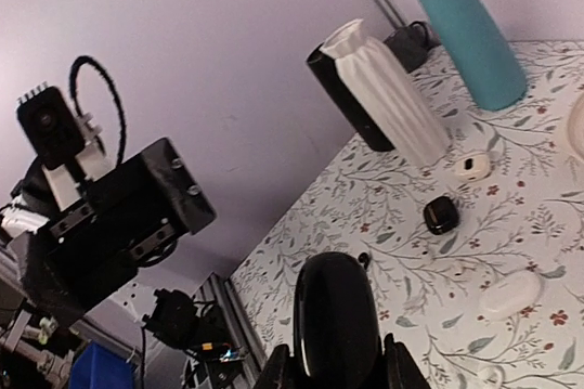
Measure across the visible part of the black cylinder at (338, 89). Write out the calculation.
True size ≈ 21.6 cm
Opposite edges: (312, 52), (384, 151)
Size in pixels = √((384 - 312)² + (151 - 52)²) = 122 px
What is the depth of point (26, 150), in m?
0.55
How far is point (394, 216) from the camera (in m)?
0.54
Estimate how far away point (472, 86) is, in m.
0.53
